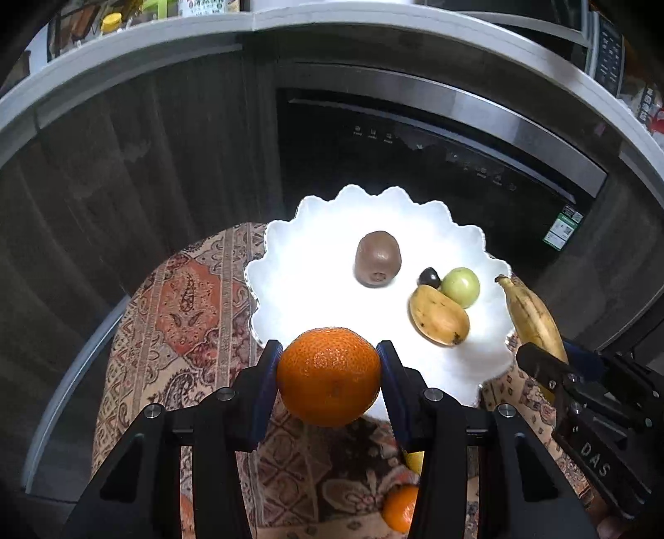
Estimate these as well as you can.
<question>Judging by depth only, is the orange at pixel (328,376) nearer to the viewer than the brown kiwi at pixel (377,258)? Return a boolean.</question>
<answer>true</answer>
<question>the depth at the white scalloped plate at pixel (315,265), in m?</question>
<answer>roughly 0.30 meters</answer>
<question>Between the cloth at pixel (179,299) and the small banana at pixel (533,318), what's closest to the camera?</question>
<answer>the small banana</answer>
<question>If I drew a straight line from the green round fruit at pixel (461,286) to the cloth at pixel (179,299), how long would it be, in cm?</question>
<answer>roughly 34 centimeters</answer>
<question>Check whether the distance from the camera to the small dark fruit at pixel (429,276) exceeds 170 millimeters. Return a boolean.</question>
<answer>true</answer>
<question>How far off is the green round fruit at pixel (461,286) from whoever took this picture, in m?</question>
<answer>roughly 0.25 meters</answer>
